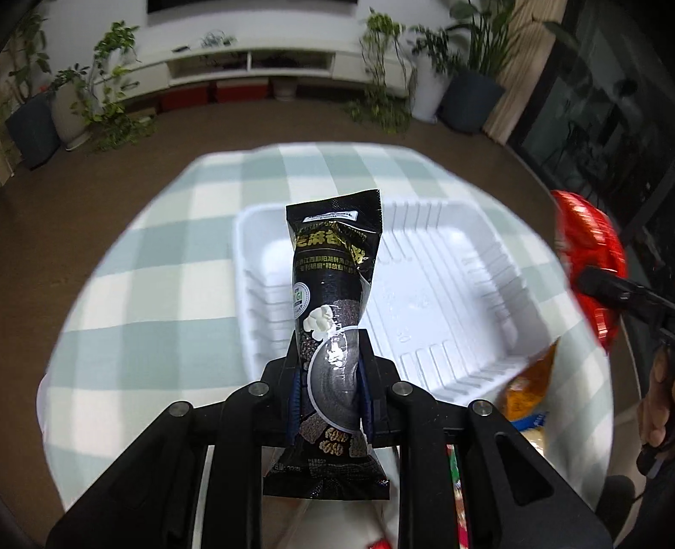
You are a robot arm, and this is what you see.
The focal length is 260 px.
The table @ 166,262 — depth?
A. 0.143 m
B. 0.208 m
B
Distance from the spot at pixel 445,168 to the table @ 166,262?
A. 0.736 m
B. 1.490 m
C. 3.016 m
B
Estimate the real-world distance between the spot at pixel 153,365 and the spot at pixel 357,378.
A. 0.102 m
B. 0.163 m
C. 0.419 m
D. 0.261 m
B
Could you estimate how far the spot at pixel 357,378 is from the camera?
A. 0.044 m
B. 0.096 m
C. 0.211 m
B
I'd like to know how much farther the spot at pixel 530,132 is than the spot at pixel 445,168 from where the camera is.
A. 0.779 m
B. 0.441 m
B
